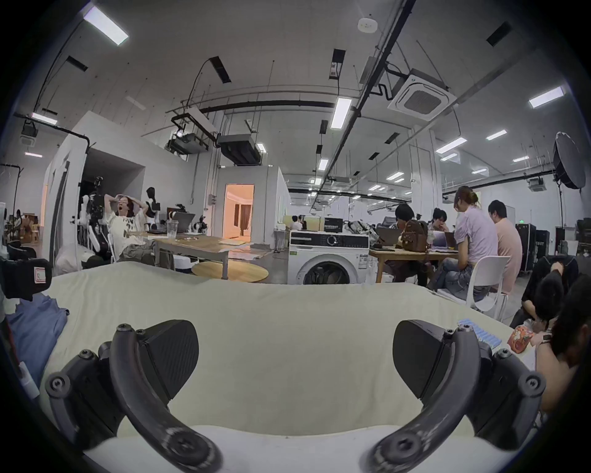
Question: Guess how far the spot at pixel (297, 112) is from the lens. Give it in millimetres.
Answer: 5466

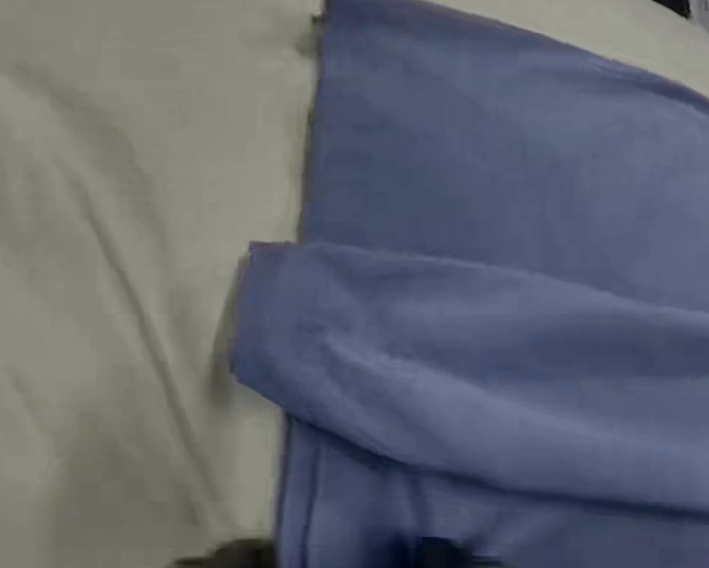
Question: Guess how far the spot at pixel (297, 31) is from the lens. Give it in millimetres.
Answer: 229

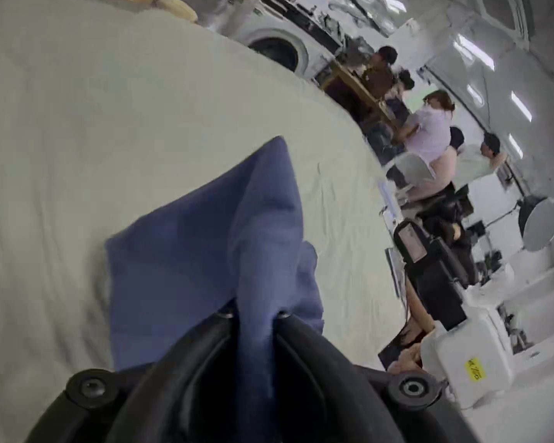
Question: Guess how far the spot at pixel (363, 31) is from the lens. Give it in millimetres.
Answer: 5274

